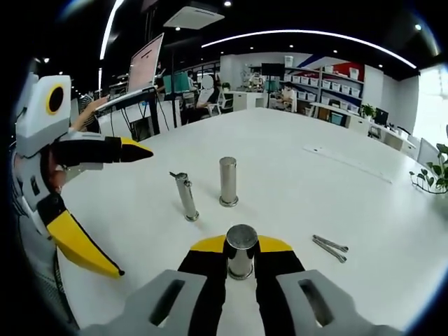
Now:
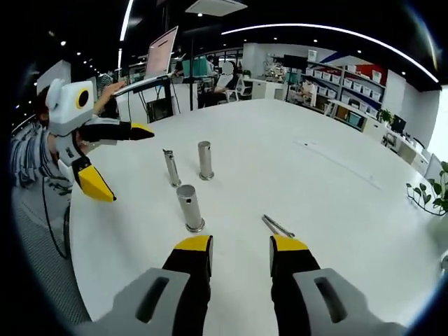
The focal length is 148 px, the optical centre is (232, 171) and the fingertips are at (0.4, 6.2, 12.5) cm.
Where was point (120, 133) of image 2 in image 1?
[107, 153]
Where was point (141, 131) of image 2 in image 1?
[135, 149]
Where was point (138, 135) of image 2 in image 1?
[132, 155]
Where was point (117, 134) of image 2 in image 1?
[103, 154]
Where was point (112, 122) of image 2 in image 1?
[95, 137]
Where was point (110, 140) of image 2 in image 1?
[93, 163]
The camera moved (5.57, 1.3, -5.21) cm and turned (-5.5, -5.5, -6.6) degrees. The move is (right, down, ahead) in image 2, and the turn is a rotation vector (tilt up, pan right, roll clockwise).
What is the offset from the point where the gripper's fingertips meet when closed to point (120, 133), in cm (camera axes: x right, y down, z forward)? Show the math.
Same point in image 1: (107, 153)
Lens distortion: too large to triangulate
Estimated depth ~ 18.5 cm
Right of the camera ~ -18.2 cm
Down from the camera ~ -6.2 cm
Offset = (right, down, depth) - fingertips = (-18.2, -6.2, 18.5) - (0.4, 6.2, 12.5) = (-18.6, -12.4, 6.0) cm
Between the fingers? no
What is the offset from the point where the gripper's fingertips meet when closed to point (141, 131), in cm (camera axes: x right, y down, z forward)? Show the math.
Same point in image 1: (135, 149)
Lens distortion: too large to triangulate
Estimated depth ~ 20.8 cm
Right of the camera ~ -15.2 cm
Down from the camera ~ -6.7 cm
Offset = (right, down, depth) - fingertips = (-15.2, -6.7, 20.8) - (0.4, 6.2, 12.5) = (-15.6, -12.9, 8.3) cm
Between the fingers? no
